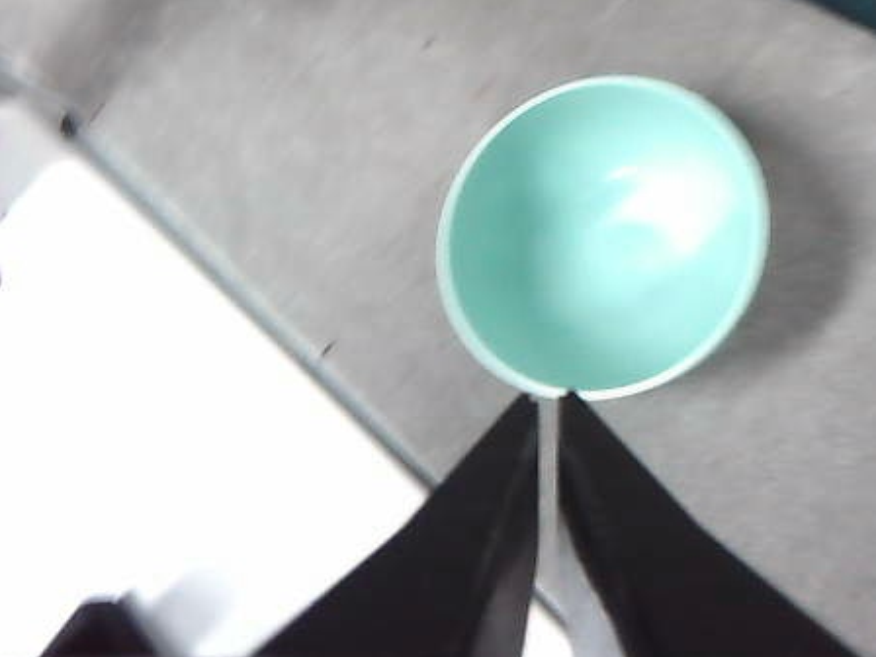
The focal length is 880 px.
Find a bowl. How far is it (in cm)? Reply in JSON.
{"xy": [605, 235], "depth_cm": 36.4}
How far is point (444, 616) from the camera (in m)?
0.072
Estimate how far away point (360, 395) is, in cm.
38.5
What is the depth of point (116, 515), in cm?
40.9
